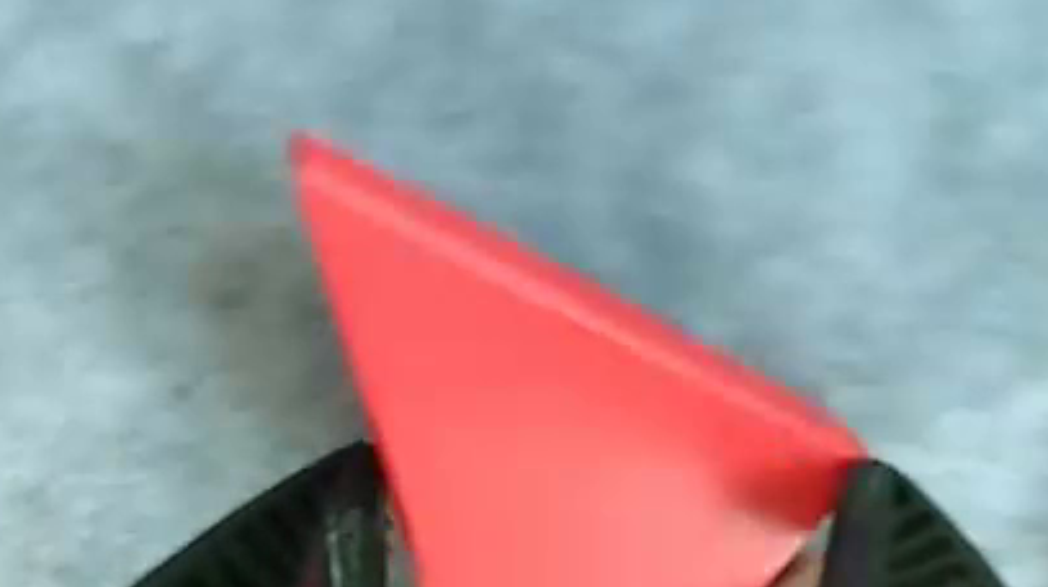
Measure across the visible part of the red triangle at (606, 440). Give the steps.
Actual size ≈ 3.8 cm
Endpoints: (397, 502), (780, 389)
Size in the image = √((780 - 397)² + (502 - 389)²) = 399 px
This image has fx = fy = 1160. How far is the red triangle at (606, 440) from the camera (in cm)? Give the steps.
Depth = focal length × actual size / size in the image = 1160 × 3.8 / 399 = 11.0 cm
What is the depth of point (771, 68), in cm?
10.9
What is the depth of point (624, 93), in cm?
11.0
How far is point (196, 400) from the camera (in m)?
0.124
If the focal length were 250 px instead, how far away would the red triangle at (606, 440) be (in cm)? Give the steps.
Depth = focal length × actual size / size in the image = 250 × 3.8 / 399 = 2.4 cm
